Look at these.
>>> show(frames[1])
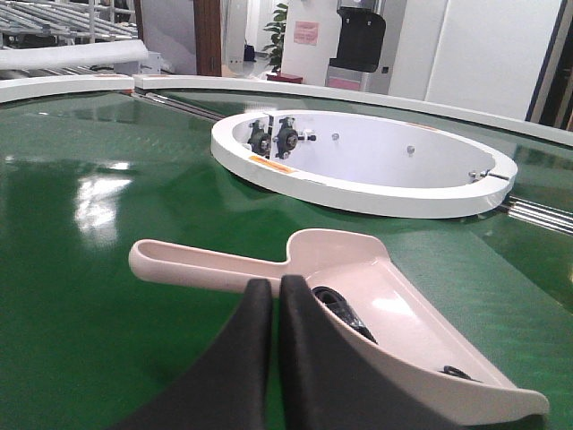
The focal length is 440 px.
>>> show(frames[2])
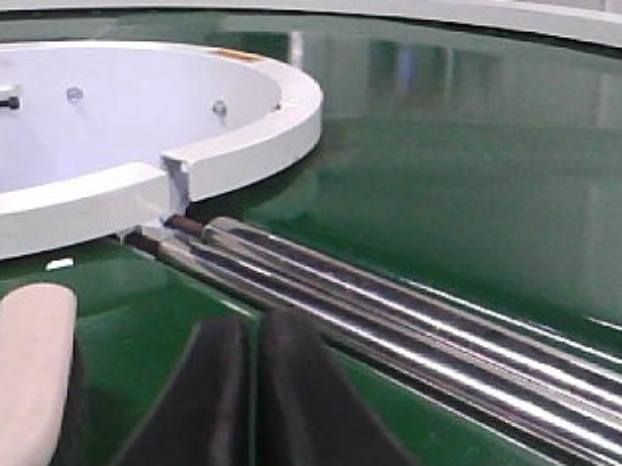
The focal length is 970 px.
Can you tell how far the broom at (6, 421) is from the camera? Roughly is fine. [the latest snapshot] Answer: Looks like 37 centimeters.
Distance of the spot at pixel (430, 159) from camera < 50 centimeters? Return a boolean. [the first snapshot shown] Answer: false
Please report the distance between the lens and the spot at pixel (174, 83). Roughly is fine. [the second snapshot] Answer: About 110 centimeters from the camera.
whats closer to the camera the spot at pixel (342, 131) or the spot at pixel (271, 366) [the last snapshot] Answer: The spot at pixel (271, 366) sits closer.
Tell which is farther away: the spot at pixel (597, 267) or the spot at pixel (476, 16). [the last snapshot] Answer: Looks like the spot at pixel (476, 16).
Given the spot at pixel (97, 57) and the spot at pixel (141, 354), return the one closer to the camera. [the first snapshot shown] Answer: the spot at pixel (141, 354)
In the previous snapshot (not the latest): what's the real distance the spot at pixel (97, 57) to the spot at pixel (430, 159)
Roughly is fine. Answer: I'd say 124 centimeters.
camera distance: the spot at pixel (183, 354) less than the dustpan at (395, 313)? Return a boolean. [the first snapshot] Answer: true
